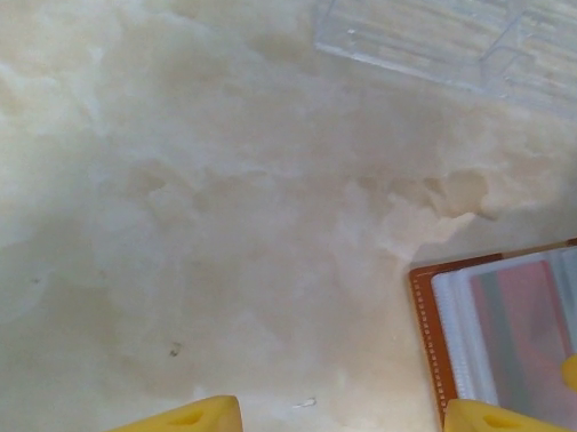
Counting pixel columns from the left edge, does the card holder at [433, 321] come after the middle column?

yes

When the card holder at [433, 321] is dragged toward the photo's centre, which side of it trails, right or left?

right

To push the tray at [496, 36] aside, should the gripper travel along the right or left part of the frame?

right

